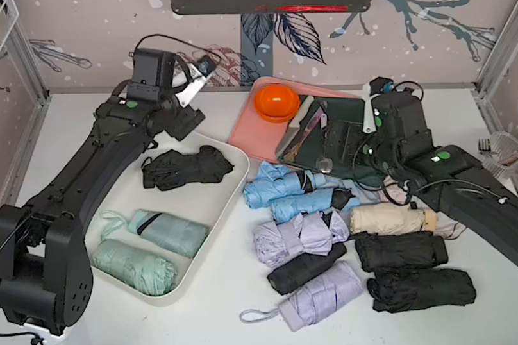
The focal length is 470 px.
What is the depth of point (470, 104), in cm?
120.1
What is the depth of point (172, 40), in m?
0.673
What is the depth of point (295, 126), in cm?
114.3
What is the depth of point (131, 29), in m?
1.149
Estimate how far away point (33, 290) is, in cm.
49.0
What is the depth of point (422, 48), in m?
1.217
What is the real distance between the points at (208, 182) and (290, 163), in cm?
19.4
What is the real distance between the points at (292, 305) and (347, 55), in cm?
66.4
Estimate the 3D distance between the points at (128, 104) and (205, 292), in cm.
43.3
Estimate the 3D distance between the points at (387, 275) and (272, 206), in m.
0.256
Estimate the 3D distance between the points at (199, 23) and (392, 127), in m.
0.640
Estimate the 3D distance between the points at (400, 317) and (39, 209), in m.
0.667
